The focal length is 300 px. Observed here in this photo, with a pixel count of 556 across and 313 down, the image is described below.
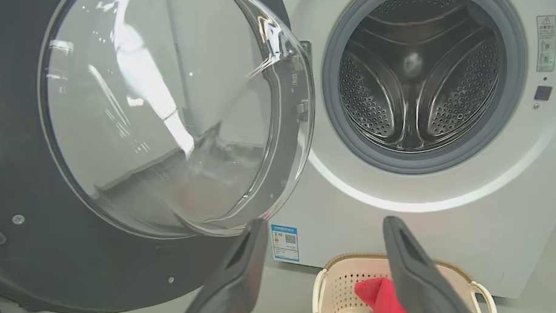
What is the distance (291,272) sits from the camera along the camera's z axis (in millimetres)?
687

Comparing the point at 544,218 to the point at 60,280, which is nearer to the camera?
the point at 60,280

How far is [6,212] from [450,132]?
1.886 feet

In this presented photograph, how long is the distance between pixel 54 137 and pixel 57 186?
38 mm

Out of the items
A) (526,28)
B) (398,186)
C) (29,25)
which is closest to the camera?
(29,25)

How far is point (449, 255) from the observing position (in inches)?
22.16

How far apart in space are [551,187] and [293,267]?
1.830ft

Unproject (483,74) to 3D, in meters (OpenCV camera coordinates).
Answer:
(0.324, -0.133, 0.442)

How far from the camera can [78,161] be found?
0.837 feet

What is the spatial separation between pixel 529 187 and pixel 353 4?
438 millimetres

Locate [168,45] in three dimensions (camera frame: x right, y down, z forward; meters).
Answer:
(-0.094, -0.095, 0.285)

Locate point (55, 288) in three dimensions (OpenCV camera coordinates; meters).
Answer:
(-0.183, 0.109, 0.252)

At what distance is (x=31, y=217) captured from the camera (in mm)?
236

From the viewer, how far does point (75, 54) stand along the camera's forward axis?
23.7 centimetres

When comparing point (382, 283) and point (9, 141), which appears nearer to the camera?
point (9, 141)

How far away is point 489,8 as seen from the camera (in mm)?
391

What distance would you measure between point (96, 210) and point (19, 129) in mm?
84

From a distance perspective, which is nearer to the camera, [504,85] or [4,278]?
[4,278]

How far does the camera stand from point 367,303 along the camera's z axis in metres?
0.513

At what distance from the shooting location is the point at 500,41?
40.9 centimetres

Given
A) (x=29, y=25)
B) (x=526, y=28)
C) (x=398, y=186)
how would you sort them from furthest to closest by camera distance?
(x=398, y=186) → (x=526, y=28) → (x=29, y=25)

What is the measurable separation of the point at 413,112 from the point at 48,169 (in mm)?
509

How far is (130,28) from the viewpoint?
25.9 cm
